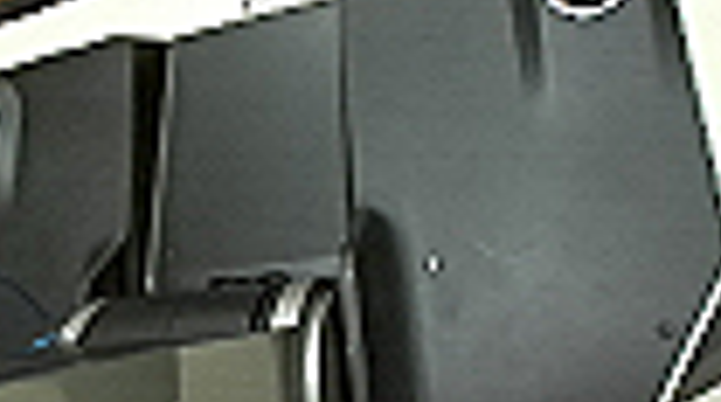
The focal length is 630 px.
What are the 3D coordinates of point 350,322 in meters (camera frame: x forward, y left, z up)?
(0.382, 0.007, -0.074)

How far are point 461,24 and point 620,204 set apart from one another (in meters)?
0.166

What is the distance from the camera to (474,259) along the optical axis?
41.5 centimetres

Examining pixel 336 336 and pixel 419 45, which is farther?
pixel 419 45

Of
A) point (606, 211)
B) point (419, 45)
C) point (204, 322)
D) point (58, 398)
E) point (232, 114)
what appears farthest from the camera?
point (232, 114)

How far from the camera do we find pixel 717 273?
0.373 metres

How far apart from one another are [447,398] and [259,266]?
172 mm

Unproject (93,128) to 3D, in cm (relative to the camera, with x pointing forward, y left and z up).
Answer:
(53.5, 23.0, 6.3)

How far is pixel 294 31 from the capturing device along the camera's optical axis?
1.744ft

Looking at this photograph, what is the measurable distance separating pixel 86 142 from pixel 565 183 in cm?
39.0

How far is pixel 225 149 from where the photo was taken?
20.57 inches

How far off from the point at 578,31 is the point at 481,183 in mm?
120

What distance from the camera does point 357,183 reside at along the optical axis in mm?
445

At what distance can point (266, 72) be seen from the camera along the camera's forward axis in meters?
0.529

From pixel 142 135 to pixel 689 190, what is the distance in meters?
0.415

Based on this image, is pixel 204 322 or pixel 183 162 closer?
pixel 204 322

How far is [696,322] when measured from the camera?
0.370 m

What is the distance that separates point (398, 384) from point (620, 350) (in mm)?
138

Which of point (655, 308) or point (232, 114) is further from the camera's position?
point (232, 114)

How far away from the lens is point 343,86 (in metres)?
0.497

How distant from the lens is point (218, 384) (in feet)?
0.964

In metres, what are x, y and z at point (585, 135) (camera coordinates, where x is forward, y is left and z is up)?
(0.412, -0.146, 0.043)

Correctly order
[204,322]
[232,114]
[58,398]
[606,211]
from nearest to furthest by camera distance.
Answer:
[58,398]
[204,322]
[606,211]
[232,114]
